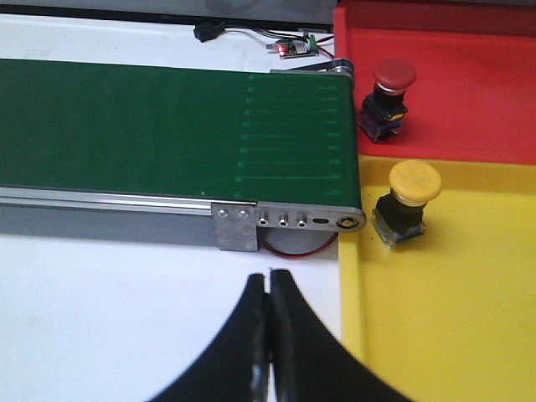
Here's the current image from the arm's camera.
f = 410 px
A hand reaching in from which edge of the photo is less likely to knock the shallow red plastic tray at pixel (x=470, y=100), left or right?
left

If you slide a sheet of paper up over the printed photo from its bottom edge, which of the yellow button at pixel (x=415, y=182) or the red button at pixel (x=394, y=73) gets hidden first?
the yellow button

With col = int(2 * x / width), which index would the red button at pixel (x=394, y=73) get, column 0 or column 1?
column 1

